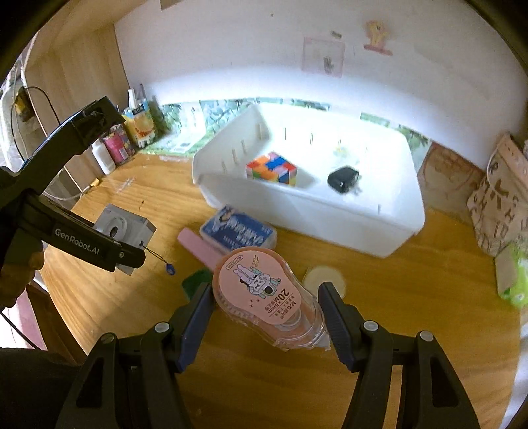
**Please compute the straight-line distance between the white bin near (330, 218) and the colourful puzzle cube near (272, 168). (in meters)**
Straight-line distance, the white bin near (330, 218) to the colourful puzzle cube near (272, 168): 0.113 m.

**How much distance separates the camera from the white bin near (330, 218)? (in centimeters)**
The depth of the white bin near (330, 218) is 22.5 cm.

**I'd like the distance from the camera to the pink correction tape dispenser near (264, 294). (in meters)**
The distance between the lens and the pink correction tape dispenser near (264, 294) is 0.101 m.

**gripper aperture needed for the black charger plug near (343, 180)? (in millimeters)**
Measured across, the black charger plug near (343, 180) comes to 40 mm.

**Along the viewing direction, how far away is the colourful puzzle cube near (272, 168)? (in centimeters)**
Seen from the camera, the colourful puzzle cube near (272, 168) lies at a depth of 28.1 cm.

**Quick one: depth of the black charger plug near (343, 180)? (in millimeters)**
The black charger plug near (343, 180) is at a depth of 309 mm.

